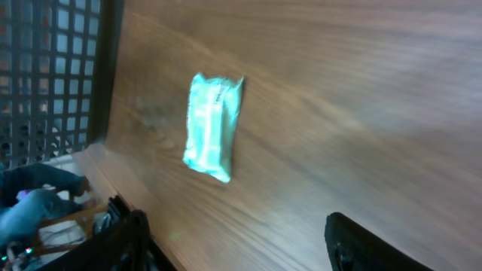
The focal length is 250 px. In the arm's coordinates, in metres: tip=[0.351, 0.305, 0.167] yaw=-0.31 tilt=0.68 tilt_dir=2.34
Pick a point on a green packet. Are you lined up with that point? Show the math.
Green packet: pixel (215, 92)
Going straight down, the gripper lands at: (344, 151)
Error right in the image ≈ -0.152 m
Error up in the image ≈ 0.057 m
Image right, in the arm's axes = (cos(yaw), sin(yaw)) = (cos(-0.31), sin(-0.31)) = (0.952, -0.305)
Image up, in the arm's axes = (-sin(yaw), cos(yaw)) = (0.305, 0.952)
Move = error right × image right + error up × image up = -0.152 × (0.952, -0.305) + 0.057 × (0.305, 0.952) = (-0.127, 0.101) m
Goal = tip + move = (0.351, 0.305) + (-0.127, 0.101) = (0.224, 0.406) m
Length of the move = √((-0.127)² + 0.101²) = 0.162 m
Lined up (within 0.02 m)? 0.162 ≥ 0.02, so no
